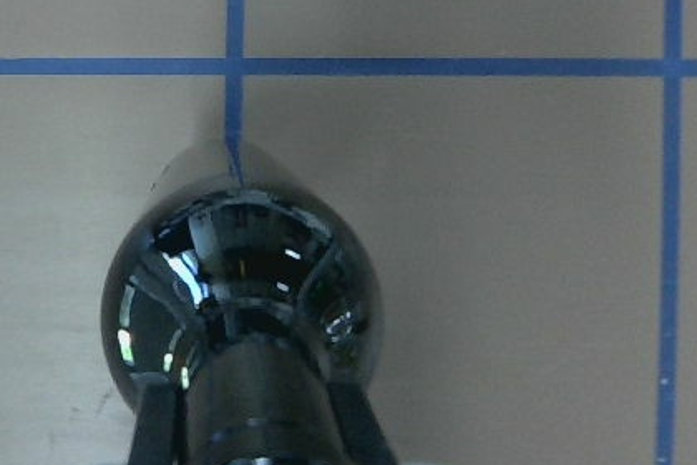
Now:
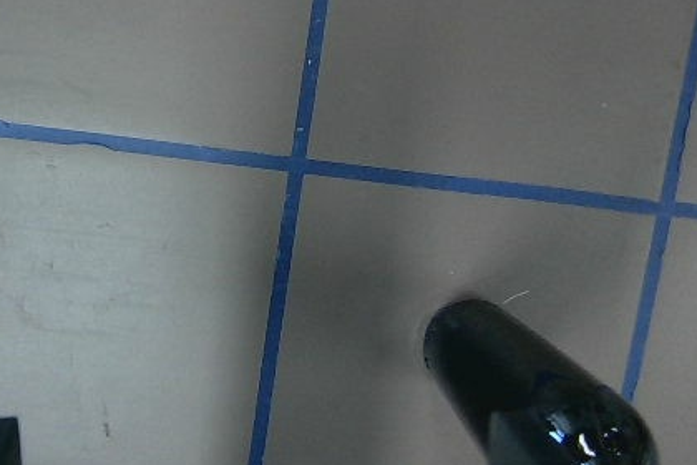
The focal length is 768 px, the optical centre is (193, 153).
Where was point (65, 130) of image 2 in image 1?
out of view
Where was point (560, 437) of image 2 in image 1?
on the gripper
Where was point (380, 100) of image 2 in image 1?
out of view
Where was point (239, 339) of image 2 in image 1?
out of view
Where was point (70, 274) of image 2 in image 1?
out of view
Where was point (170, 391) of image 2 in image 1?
out of view
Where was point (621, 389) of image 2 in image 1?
out of view
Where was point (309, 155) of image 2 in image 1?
out of view
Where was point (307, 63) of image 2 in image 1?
[663, 382]
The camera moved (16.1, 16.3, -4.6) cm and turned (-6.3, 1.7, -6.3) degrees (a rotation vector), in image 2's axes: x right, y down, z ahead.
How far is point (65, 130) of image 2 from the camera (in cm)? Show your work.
Same point in image 1: out of view, so can't triangulate
Depth by eye ≈ 49.6 cm
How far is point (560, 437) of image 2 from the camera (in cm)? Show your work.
Same point in image 1: it moves with the camera, so can't triangulate
Depth by eye ≈ 34.4 cm
